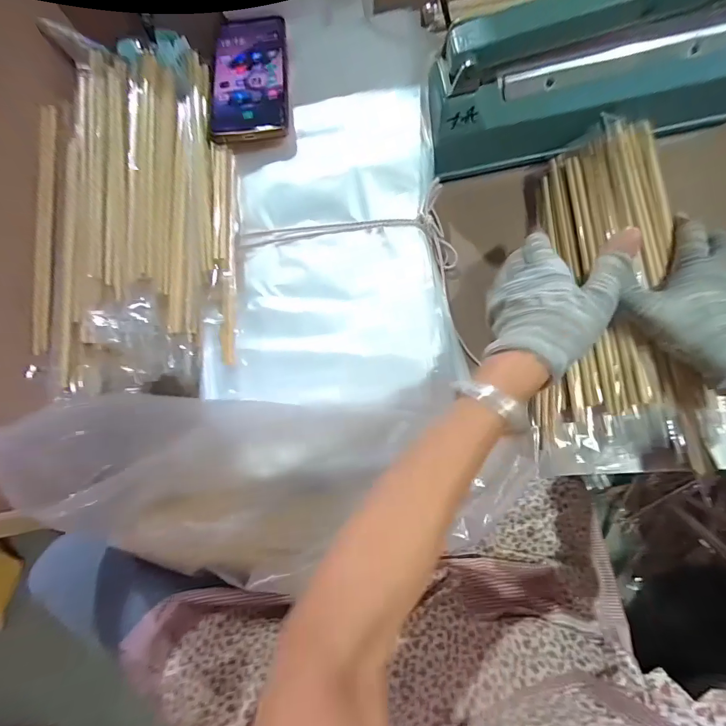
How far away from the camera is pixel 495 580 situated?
1.276 ft

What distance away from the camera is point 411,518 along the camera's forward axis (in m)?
0.226

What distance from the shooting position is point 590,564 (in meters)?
0.431

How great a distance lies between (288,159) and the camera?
0.378 meters

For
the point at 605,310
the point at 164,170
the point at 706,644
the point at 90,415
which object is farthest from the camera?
the point at 706,644

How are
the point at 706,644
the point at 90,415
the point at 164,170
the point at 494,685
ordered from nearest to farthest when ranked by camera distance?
1. the point at 494,685
2. the point at 90,415
3. the point at 164,170
4. the point at 706,644

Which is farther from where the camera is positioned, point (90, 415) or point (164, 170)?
point (164, 170)

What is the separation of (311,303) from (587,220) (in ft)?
0.869

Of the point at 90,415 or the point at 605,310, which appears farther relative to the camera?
the point at 90,415

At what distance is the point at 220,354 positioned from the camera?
34.6cm

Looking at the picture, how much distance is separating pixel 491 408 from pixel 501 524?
0.218 meters

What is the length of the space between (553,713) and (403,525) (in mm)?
170

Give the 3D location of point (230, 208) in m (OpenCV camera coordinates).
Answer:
(-0.128, -0.150, 0.368)

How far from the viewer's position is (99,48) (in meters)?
0.389

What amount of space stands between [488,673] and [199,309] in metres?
0.394

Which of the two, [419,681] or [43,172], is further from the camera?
[43,172]

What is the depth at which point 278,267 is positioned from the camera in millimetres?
361

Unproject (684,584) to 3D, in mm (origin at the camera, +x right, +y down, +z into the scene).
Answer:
(593, 408, 697)

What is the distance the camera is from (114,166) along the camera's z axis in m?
0.369

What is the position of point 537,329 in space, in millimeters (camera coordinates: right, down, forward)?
(117, -23, 254)

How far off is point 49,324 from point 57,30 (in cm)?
28.7

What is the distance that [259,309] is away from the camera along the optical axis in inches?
13.93

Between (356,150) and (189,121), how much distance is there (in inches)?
6.56
